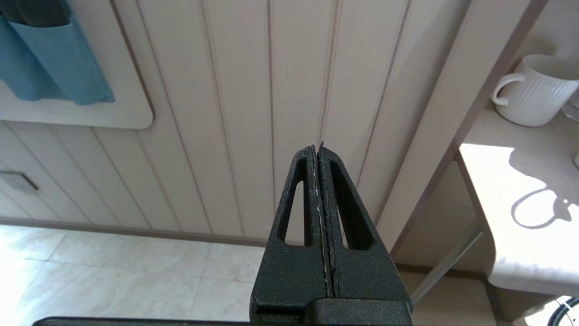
The camera is separated from pixel (247, 153) by 0.767 metres.
The camera is separated from the white mug at (533, 88) by 0.466 metres.
The camera is separated from pixel (38, 63) by 0.584 metres.
The camera is separated from pixel (133, 264) by 1.027 metres.
